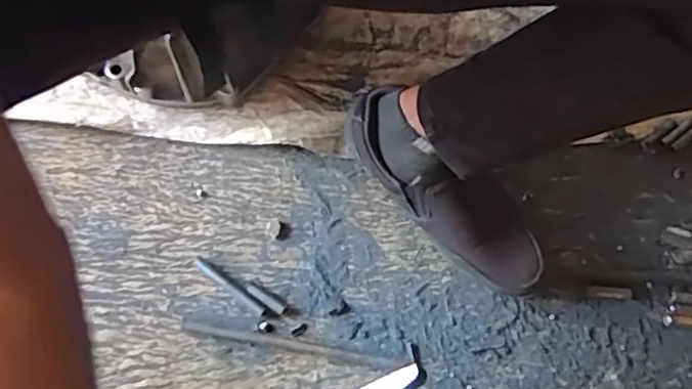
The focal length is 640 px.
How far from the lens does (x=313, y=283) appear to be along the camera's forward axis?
0.660 metres

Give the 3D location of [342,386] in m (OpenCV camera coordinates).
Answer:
(-0.004, 0.188, 0.624)

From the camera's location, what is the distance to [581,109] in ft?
1.587

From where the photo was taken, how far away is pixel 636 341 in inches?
25.49

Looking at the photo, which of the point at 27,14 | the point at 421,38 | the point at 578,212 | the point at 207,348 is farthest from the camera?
the point at 421,38

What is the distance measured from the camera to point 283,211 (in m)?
0.687

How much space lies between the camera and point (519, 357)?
639mm

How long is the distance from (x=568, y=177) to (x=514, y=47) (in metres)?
0.245

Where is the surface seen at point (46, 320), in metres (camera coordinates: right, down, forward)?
(-0.163, 0.069, 0.347)

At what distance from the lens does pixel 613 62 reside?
0.457m

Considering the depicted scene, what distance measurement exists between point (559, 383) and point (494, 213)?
179 millimetres

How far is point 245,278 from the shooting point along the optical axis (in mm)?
656

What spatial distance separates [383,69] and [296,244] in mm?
234

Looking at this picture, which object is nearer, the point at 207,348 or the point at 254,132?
the point at 207,348

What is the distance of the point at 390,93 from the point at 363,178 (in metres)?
0.109

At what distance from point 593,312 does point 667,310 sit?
7.5cm

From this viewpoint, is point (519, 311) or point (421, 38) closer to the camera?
point (519, 311)

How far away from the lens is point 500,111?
0.530 meters

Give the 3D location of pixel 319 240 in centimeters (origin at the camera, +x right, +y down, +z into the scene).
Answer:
(-2.8, 4.8, 67.7)

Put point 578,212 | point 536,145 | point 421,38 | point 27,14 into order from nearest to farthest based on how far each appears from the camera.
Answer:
point 27,14
point 536,145
point 578,212
point 421,38

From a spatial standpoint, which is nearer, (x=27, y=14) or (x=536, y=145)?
(x=27, y=14)

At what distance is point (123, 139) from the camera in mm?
709

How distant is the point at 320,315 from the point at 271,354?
2.43 inches
